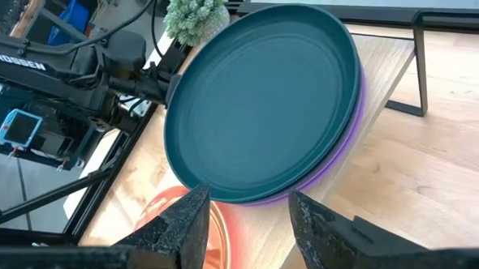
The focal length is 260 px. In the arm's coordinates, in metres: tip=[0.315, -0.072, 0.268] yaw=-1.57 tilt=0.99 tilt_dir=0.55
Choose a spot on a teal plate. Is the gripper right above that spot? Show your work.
Teal plate: pixel (261, 106)
Spot straight below the gripper: (375, 241)
Gap right in the image: about -0.041 m
Gap up in the image: about 0.109 m
Image right, in the arm's axes = (cos(yaw), sin(yaw)) = (cos(-1.57), sin(-1.57)) = (0.001, -1.000)
Image up, in the arm's axes = (-sin(yaw), cos(yaw)) = (1.000, 0.001)
Move = gap right * image right + gap up * image up = -0.041 * (0.001, -1.000) + 0.109 * (1.000, 0.001) = (0.109, 0.041) m
Target = tip + move = (0.315, -0.072) + (0.109, 0.041) = (0.424, -0.031) m
Length of the move = sqrt(0.109^2 + 0.041^2) = 0.116 m
Lined up (within 0.02 m)? 0.116 >= 0.02, so no
